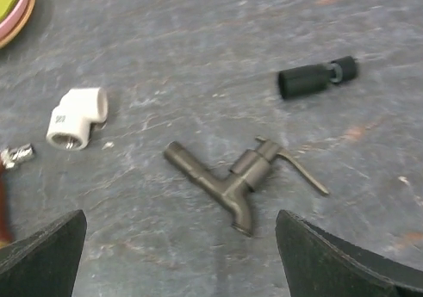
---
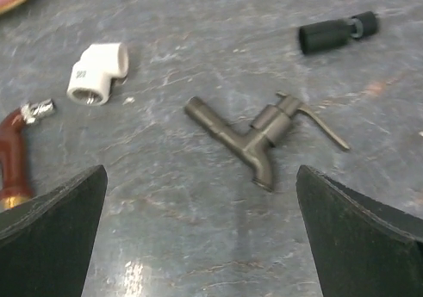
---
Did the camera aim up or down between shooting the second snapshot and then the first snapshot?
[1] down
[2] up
2
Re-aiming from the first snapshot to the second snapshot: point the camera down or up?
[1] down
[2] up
1
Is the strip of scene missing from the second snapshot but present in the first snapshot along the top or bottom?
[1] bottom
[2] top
2
